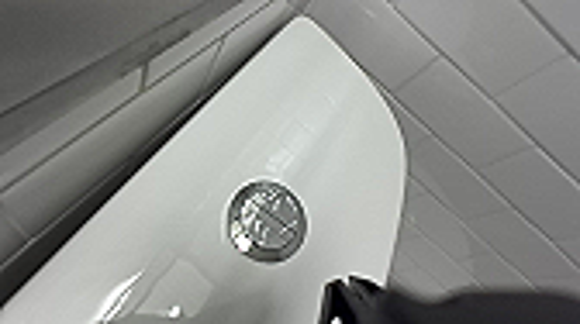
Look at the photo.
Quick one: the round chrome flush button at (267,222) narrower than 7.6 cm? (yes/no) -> Yes
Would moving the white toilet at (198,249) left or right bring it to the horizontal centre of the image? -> Right
